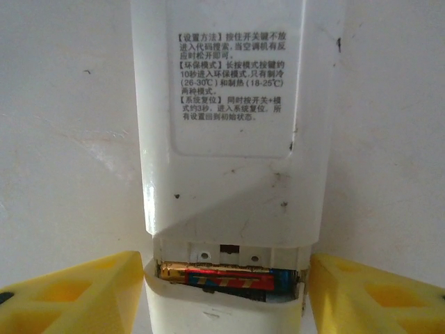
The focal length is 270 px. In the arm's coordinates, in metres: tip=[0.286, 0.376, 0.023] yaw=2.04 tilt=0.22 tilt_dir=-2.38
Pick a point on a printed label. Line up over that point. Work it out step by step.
Printed label: at (233, 77)
Where the gripper would land: (225, 265)
Offset right in the picture ≈ 0.003 m
Offset up in the picture ≈ 0.061 m
Picture right, in the arm's axes = (cos(yaw), sin(yaw)) = (cos(2.04), sin(2.04)) = (-0.452, 0.892)
Picture up, in the arm's axes = (-sin(yaw), cos(yaw)) = (-0.892, -0.452)
Move = offset right × picture right + offset up × picture up = 0.003 × (-0.452, 0.892) + 0.061 × (-0.892, -0.452) = (-0.056, -0.025) m
Target = tip + move = (0.286, 0.376) + (-0.056, -0.025) = (0.230, 0.351) m
Distance to move = √((-0.056)² + (-0.025)²) = 0.061 m
Lined up to begin with (within 0.02 m)? 0.061 ≥ 0.02, so no
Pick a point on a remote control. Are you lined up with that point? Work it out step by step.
Remote control: at (229, 140)
Where the gripper would land: (225, 265)
Offset right in the picture ≈ 0.002 m
Offset up in the picture ≈ 0.045 m
Picture right, in the arm's axes = (cos(yaw), sin(yaw)) = (cos(2.04), sin(2.04)) = (-0.452, 0.892)
Picture up, in the arm's axes = (-sin(yaw), cos(yaw)) = (-0.892, -0.452)
Move = offset right × picture right + offset up × picture up = 0.002 × (-0.452, 0.892) + 0.045 × (-0.892, -0.452) = (-0.041, -0.019) m
Target = tip + move = (0.286, 0.376) + (-0.041, -0.019) = (0.245, 0.357) m
Distance to move = √((-0.041)² + (-0.019)²) = 0.045 m
Lined up (within 0.02 m)? 0.045 ≥ 0.02, so no
